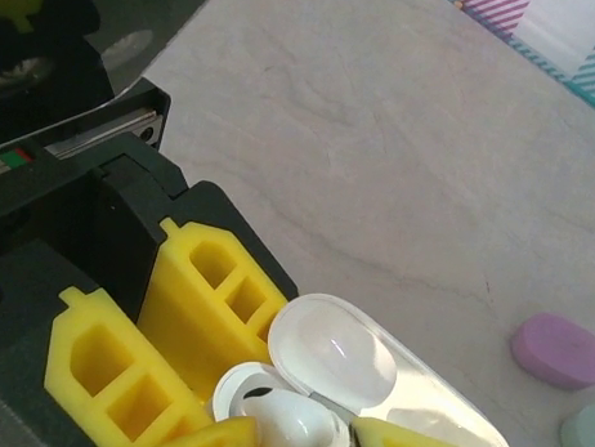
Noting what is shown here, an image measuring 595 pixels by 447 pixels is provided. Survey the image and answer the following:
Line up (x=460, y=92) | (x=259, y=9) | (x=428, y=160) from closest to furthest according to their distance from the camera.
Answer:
(x=428, y=160) → (x=460, y=92) → (x=259, y=9)

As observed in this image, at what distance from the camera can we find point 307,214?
40.5cm

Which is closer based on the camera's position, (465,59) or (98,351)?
(98,351)

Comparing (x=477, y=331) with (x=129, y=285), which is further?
(x=477, y=331)

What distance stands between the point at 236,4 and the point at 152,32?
528 millimetres

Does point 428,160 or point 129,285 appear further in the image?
point 428,160

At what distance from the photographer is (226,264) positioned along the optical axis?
0.390 ft

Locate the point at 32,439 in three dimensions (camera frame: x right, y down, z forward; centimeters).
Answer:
(-4.1, 3.4, 7.7)

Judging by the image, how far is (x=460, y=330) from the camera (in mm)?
357

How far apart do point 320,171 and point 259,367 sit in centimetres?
33.4

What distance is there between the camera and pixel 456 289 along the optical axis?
0.377 meters

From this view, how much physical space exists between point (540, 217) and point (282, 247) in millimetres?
223

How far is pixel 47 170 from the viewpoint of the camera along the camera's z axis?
103 mm

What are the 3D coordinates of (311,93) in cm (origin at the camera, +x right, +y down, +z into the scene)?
(1.3, -12.4, 49.1)

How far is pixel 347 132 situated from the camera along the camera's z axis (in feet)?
1.526

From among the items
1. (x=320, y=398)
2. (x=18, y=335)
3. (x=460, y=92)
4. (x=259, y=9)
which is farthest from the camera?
(x=259, y=9)

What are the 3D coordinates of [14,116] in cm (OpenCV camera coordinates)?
(-4.2, -1.6, 7.6)

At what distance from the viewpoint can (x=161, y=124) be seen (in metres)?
0.147

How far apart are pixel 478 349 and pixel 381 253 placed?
0.099 metres

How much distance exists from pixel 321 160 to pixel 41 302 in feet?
1.202

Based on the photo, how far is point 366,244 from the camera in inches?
15.48

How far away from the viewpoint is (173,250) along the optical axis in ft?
0.357
